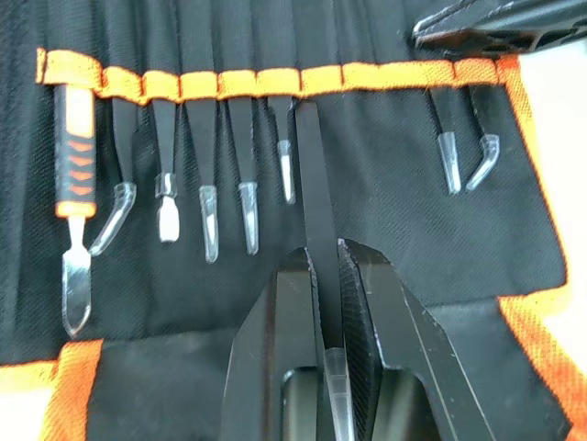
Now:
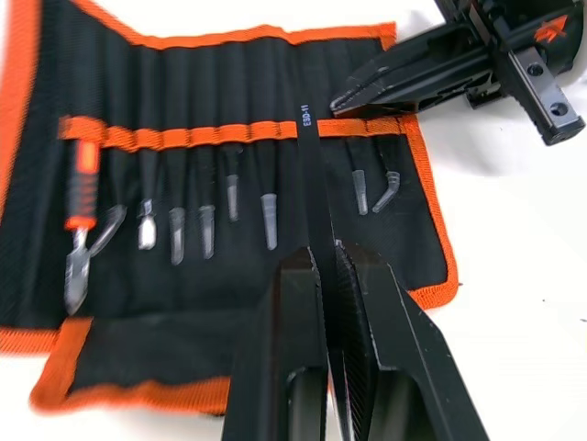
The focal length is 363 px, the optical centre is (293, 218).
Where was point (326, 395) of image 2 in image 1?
on the gripper
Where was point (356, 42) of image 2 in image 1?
out of view
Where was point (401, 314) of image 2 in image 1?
on the gripper
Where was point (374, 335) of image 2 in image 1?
on the gripper
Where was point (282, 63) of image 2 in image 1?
out of view
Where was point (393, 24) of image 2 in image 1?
out of view
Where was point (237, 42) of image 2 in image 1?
out of view
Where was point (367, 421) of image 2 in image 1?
on the gripper
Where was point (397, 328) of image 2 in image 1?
on the gripper
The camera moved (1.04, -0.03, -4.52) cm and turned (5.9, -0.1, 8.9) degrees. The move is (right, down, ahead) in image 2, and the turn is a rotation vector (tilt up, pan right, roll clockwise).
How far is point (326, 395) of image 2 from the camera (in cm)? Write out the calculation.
In image 1: it moves with the camera, so can't triangulate
Estimated depth ≈ 5.9 cm
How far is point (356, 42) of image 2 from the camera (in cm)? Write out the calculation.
In image 1: out of view, so can't triangulate
Estimated depth ≈ 21.4 cm
